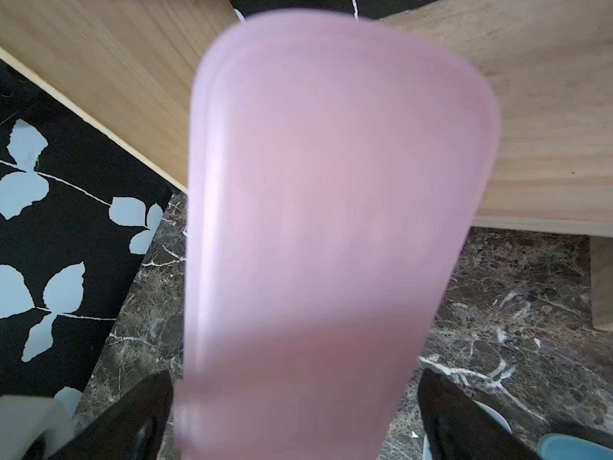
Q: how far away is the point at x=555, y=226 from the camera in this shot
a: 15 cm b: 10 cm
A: a: 15 cm
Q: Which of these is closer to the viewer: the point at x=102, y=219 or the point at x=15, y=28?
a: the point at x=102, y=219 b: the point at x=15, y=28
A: b: the point at x=15, y=28
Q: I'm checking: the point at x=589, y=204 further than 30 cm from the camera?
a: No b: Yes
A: a: No
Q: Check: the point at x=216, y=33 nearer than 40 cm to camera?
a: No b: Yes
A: b: Yes
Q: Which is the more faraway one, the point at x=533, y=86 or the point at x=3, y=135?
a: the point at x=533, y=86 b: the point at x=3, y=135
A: b: the point at x=3, y=135
